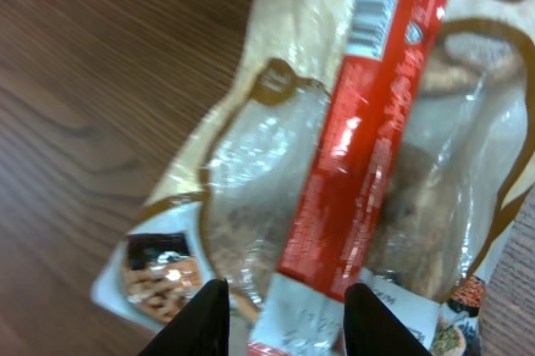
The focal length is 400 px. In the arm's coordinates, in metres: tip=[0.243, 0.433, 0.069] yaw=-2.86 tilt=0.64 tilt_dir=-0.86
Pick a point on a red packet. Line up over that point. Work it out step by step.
Red packet: pixel (296, 349)
Going straight down, the gripper lands at: (327, 275)
Offset right in the picture ≈ -0.012 m
Offset up in the picture ≈ -0.026 m
Picture right, in the arm's axes = (cos(yaw), sin(yaw)) = (cos(-2.86), sin(-2.86)) = (-0.961, -0.278)
Picture up, in the arm's axes = (-sin(yaw), cos(yaw)) = (0.278, -0.961)
Move = offset right × picture right + offset up × picture up = -0.012 × (-0.961, -0.278) + (-0.026) × (0.278, -0.961) = (0.004, 0.028) m
Goal = tip + move = (0.243, 0.433) + (0.004, 0.028) = (0.247, 0.461) m
Distance to move = √(0.004² + 0.028²) = 0.028 m
Lined up before the move (within 0.02 m)? 0.028 ≥ 0.02, so no
